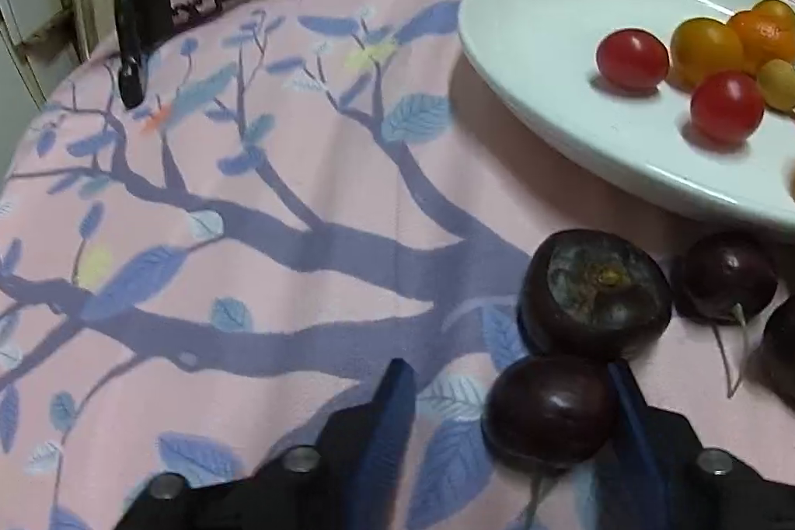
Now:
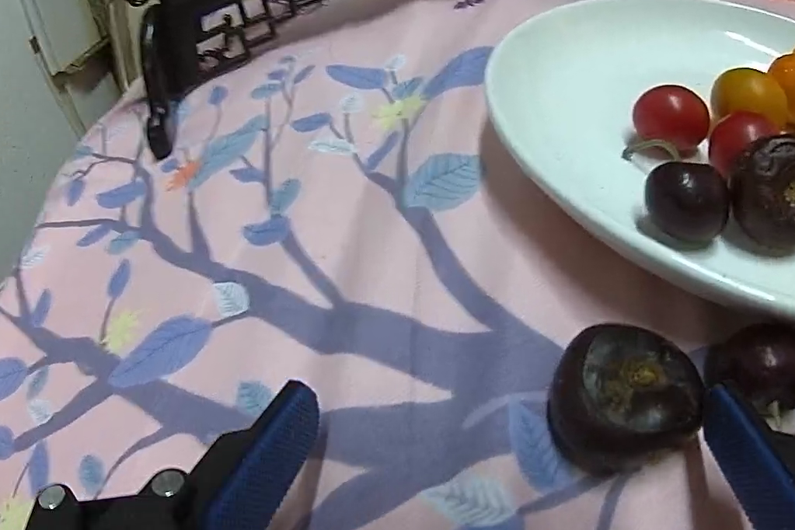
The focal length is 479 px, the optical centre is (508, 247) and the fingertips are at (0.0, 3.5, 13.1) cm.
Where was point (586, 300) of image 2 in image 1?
[553, 214]
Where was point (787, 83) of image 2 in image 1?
[744, 35]
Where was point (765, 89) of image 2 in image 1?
[723, 38]
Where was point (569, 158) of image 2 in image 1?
[537, 87]
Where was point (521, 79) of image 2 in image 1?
[491, 23]
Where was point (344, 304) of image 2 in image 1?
[321, 225]
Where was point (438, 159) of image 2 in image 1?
[413, 99]
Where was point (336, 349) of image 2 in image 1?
[314, 267]
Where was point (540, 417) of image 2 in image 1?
[512, 320]
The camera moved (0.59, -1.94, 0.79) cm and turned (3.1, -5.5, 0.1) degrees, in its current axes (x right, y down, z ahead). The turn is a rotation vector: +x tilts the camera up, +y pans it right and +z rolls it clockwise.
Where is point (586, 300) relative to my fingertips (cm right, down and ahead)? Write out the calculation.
Same point in image 1: (553, 214)
Lens distortion: small
With the camera's turn undone = (553, 214) rotated by (-3.1, 5.5, -0.1) degrees = (600, 240)
Disparity in y = 240 - 300 = -60 px
Pixels from centre = 240 - 247 = -7 px
Depth = (focal length * move down - pixels from centre * move ahead) / disparity = (479 * (-1.94) - (-7) * 0.79) / (-60) = (-929.26 - (-5.53)) / (-60) = -923.73 / (-60) = 15.4 cm
Right of the camera = (x - centre x) * depth / focal length = (586 - 508) * 15.4 / 479 = 2.5 cm
Down from the camera = (y - centre y) * depth / focal length = (300 - 247) * 15.4 / 479 = 1.7 cm
Offset = (right, down, depth) - fingertips = (2.5, 1.7, 15.4) - (0.0, 3.5, 13.1) = (2.5, -1.8, 2.3) cm
Is that point where the fingertips would close? no
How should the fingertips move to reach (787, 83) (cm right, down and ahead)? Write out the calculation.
Same point in image 1: (744, 35)
Lens distortion: too large to triangulate
Depth by eye: about 19.5 cm
Right of the camera: about 13.7 cm
Down from the camera: about -8.0 cm
Offset = (right, down, depth) - fingertips = (13.7, -8.0, 19.5) - (0.0, 3.5, 13.1) = (13.7, -11.5, 6.4) cm
Is that point where the fingertips would close? no
